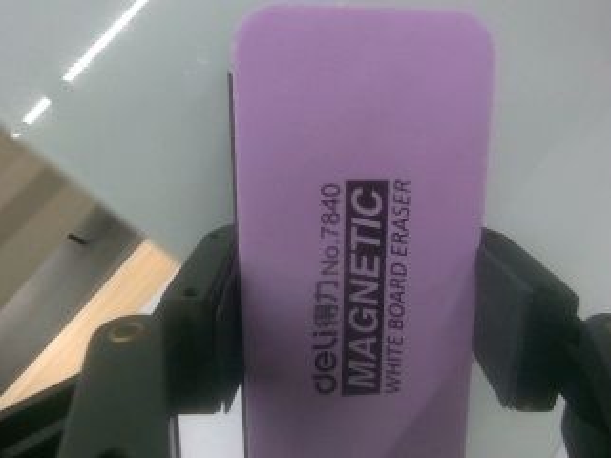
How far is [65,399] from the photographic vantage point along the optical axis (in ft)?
0.216

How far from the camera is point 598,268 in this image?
0.592 ft

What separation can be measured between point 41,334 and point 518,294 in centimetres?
183.7

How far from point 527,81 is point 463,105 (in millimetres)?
89

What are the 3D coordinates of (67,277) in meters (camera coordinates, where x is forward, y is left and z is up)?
(1.681, 0.961, -0.197)

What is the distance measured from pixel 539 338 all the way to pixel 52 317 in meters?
1.840

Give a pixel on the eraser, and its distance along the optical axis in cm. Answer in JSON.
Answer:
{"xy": [363, 239], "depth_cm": 8.2}

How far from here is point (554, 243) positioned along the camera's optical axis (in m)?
0.164

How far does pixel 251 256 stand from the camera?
8.2 cm

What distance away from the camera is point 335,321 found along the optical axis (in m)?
0.084

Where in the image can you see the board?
(146, 124)

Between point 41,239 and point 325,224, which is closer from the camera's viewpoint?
point 325,224

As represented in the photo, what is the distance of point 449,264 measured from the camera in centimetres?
8.4

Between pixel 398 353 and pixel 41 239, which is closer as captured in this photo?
pixel 398 353

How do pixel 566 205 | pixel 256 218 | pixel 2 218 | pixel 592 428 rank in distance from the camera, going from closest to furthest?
pixel 592 428
pixel 256 218
pixel 566 205
pixel 2 218

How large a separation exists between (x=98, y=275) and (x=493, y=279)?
176.2 centimetres

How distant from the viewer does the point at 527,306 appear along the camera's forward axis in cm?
6.9

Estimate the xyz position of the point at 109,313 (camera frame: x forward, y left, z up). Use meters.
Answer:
(0.406, 0.191, -0.083)

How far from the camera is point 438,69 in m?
0.077
